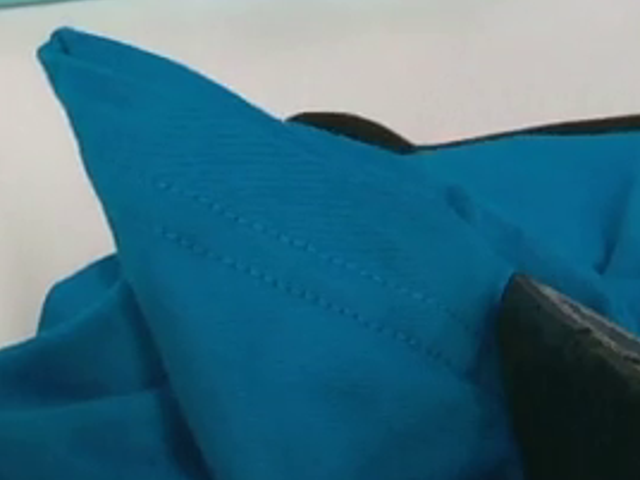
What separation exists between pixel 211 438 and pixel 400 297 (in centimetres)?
3.3

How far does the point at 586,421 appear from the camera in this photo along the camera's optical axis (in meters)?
0.120

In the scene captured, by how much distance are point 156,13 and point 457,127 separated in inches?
4.34

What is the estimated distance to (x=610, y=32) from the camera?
34.1 centimetres

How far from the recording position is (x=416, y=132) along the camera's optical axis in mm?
305

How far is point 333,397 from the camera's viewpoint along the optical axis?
133 millimetres

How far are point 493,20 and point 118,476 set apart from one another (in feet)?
0.818

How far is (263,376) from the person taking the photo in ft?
0.433

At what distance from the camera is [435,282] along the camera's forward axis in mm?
140

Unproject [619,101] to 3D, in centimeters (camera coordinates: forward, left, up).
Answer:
(32.4, -10.2, 4.7)

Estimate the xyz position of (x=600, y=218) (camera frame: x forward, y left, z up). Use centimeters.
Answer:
(17.2, -5.0, 0.4)

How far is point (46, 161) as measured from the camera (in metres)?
0.283

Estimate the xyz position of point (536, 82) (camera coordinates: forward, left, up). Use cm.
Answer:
(32.4, -7.4, 5.4)

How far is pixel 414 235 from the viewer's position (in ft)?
0.463

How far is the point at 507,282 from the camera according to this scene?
0.488ft

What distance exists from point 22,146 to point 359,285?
0.594 ft
